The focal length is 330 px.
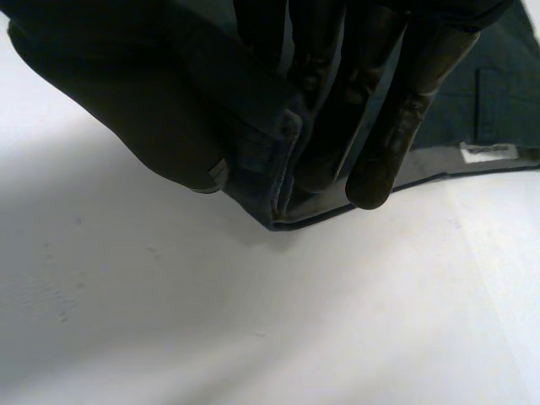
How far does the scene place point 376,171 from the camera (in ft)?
0.381

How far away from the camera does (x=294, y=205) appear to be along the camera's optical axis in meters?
0.173

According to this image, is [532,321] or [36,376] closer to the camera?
[36,376]

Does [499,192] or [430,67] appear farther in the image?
[499,192]

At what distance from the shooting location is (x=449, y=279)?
8.52 inches

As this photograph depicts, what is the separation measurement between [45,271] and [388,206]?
0.604ft

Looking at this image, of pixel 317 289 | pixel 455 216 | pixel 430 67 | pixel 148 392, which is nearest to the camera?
pixel 430 67

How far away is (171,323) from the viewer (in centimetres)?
14.2

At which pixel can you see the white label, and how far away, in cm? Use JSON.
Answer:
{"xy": [489, 152], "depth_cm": 26.5}

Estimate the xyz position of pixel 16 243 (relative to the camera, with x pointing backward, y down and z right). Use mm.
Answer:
(-127, 17, -97)

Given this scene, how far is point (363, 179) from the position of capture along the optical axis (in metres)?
0.118

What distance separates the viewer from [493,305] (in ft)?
0.749

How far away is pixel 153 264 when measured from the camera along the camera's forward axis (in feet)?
0.474

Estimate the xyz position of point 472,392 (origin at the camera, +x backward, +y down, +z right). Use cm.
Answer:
(-20.2, 11.8, 12.6)

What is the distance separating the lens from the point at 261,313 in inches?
6.25

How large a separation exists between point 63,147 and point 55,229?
0.116 feet

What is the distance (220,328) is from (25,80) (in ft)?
0.451
